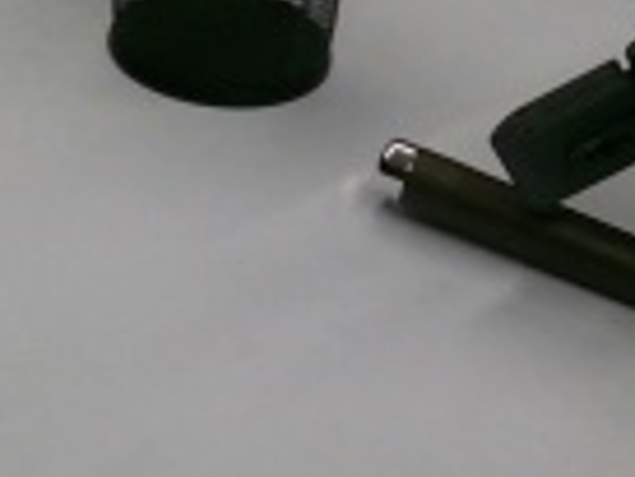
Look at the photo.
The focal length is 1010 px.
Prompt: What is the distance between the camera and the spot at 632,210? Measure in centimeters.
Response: Roughly 34.0 centimeters

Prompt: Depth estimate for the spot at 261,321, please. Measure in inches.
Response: Roughly 10.6 inches

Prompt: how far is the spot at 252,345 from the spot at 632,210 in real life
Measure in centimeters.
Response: Roughly 15.1 centimeters

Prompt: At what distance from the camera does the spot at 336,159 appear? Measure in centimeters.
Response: Roughly 33.7 centimeters

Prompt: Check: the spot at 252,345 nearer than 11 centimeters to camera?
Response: No

